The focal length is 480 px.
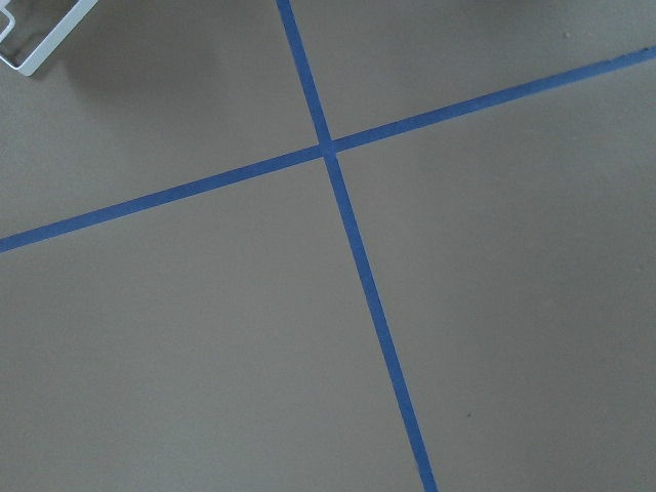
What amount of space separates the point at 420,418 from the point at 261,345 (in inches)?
5.53

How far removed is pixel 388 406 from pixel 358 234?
0.141 metres

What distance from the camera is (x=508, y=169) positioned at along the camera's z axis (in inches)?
15.13

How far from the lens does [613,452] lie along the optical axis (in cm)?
38.4

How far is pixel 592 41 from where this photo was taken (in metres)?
0.386

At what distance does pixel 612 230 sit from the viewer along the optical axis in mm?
385

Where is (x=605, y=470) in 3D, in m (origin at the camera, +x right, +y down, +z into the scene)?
(0.225, 0.181, 0.384)

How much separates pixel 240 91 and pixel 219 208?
3.76 inches

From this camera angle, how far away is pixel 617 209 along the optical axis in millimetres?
385

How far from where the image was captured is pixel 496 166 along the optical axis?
384 millimetres

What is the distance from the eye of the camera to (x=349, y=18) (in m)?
0.384

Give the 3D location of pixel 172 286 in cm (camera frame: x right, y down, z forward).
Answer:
(-12.4, 3.1, 38.1)

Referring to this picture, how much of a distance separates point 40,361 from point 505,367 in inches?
14.72

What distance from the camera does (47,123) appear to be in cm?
38.1

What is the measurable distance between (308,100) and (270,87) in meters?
0.032

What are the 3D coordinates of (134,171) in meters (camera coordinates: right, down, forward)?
(-0.155, -0.061, 0.381)

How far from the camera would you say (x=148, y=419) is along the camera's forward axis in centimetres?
38.1

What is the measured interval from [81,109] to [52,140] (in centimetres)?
3.4
